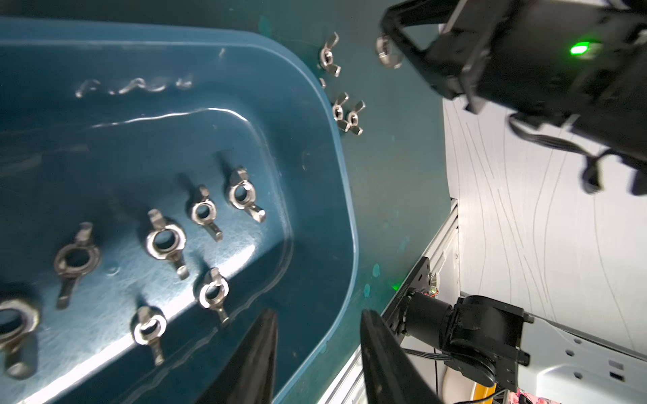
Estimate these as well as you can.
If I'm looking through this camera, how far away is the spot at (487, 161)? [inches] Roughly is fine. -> It's about 18 in away.
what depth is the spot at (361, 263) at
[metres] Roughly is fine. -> Depth: 0.28 m.
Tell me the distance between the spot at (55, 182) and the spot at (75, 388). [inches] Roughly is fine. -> I get 4 in.
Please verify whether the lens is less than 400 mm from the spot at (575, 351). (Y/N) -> Y.
